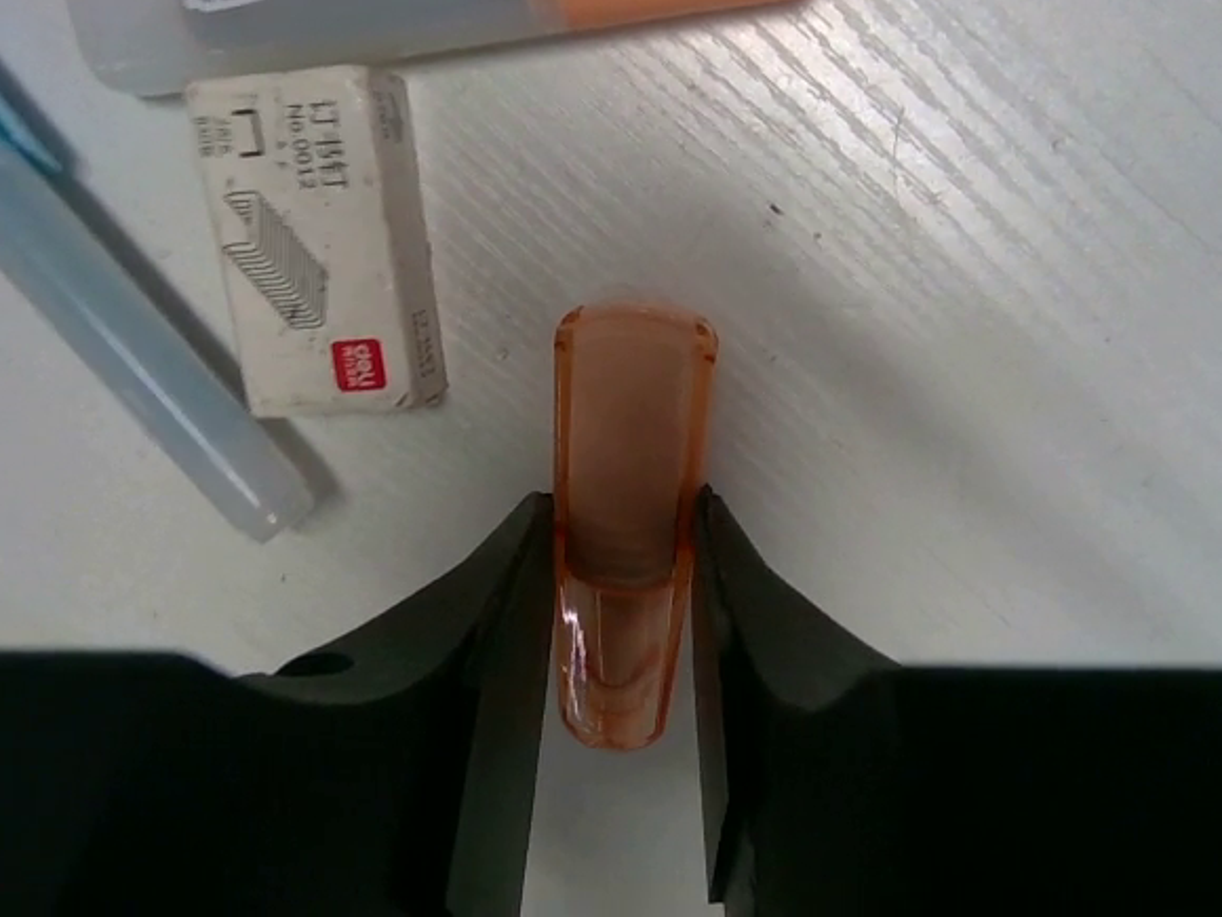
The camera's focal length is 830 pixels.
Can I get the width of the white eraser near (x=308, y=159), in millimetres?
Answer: 32mm or so.
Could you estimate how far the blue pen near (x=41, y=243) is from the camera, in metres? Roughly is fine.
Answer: Close to 0.13m.
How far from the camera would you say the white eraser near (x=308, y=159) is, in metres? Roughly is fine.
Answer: That's 0.13m.
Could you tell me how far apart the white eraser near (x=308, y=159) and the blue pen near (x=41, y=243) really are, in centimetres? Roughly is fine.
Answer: About 5cm.
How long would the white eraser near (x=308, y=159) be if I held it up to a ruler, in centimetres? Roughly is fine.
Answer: around 5cm
